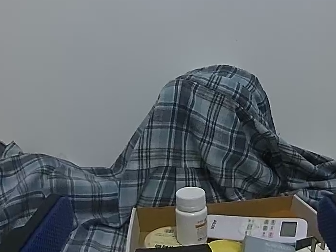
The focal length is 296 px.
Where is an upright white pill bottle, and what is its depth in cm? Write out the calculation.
Pixel: (190, 214)
Endpoints: (175, 216), (208, 215)
Size in pixels = sqrt((208 - 175)^2 + (216 - 215)^2) = 33 px
Real size ≈ 3.2 cm
Depth = focal length * real size / size in pixels = 296 * 3.2 / 33 = 28.7 cm
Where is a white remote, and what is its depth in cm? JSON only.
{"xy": [256, 226], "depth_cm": 35.7}
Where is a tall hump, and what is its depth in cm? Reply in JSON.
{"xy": [211, 132], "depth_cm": 42.3}
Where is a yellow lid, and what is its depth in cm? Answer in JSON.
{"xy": [226, 250], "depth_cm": 31.9}
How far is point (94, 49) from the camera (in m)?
0.528
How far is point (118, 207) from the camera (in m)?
0.392
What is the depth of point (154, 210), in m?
0.390
